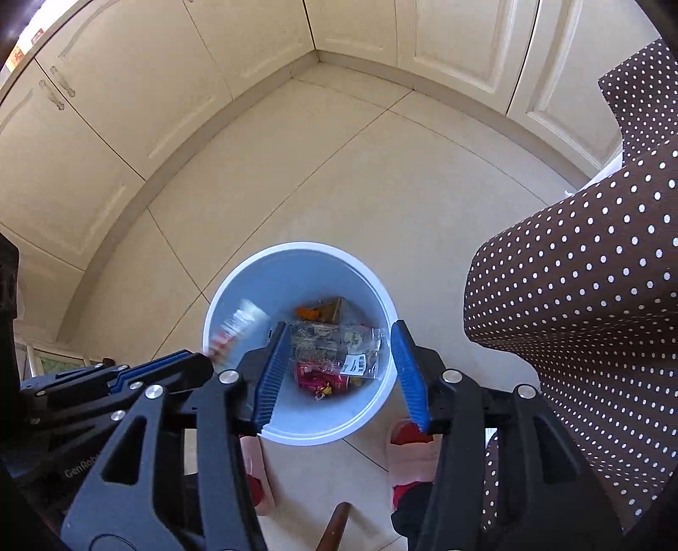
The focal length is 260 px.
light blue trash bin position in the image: (297, 263)
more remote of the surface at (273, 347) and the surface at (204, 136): The surface at (204, 136)
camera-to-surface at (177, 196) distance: 28.8 inches
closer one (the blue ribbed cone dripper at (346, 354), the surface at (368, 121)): Not in this picture
